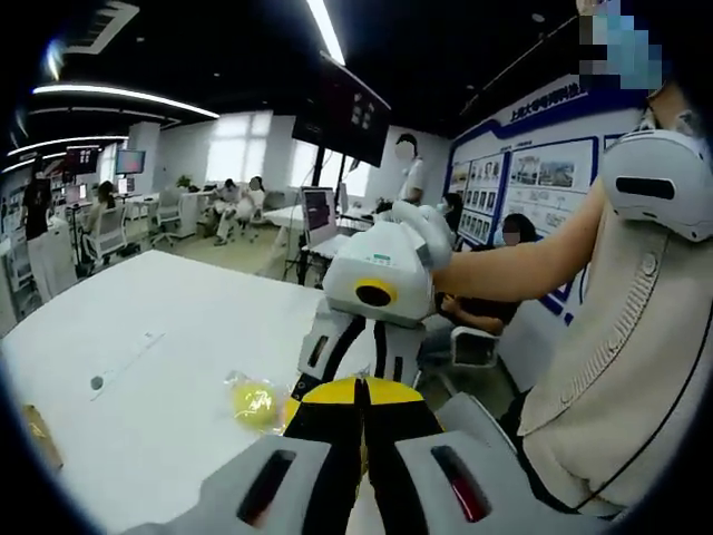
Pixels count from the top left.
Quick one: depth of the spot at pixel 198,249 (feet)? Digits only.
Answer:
9.9
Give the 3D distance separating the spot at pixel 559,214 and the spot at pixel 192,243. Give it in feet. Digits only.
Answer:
15.2
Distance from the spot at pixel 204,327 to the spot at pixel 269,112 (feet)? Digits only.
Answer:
17.8
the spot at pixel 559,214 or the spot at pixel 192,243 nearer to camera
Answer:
spot at pixel 559,214
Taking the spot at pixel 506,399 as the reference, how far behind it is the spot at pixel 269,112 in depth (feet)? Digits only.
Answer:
9.3
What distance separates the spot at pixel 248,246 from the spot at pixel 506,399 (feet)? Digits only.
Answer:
12.6
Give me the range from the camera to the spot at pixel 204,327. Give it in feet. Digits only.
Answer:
1.6
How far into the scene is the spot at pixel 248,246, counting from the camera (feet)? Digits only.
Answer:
11.4
